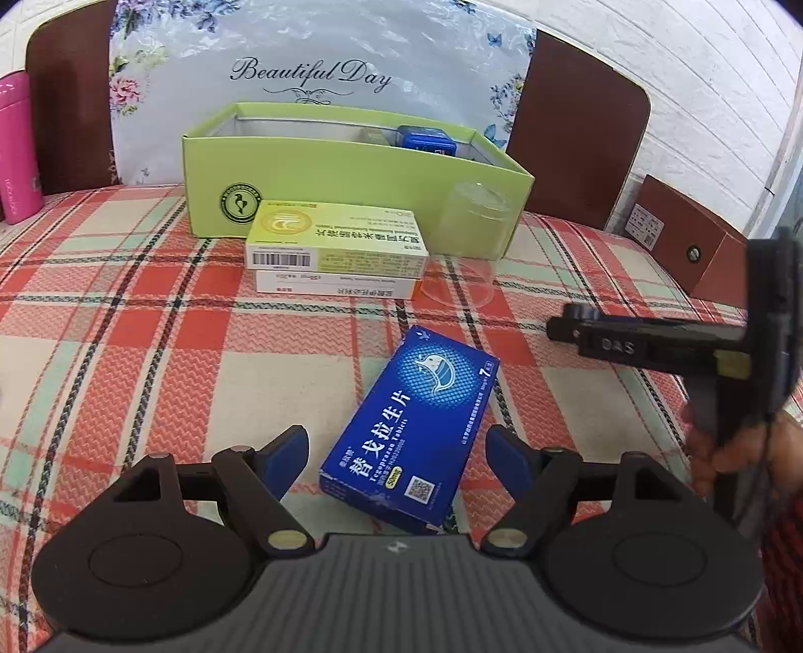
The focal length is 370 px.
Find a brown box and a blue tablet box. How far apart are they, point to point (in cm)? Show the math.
Brown box: at (692, 241), depth ≈ 38.4 cm
Blue tablet box: at (409, 431), depth ≈ 16.7 cm
Difference in the image plane ≈ 44.3 cm
Depth difference = 38.4 - 16.7 = 21.7 cm
Distance = √(difference in the image plane² + depth difference²) = √(44.3² + 21.7²) = 49.3 cm
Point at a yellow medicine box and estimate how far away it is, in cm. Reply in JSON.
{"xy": [336, 235], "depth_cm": 23.7}
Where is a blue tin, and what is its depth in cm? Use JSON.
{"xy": [427, 140], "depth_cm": 33.5}
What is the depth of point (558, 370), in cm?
24.8
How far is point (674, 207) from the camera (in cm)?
40.6
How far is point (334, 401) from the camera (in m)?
0.194
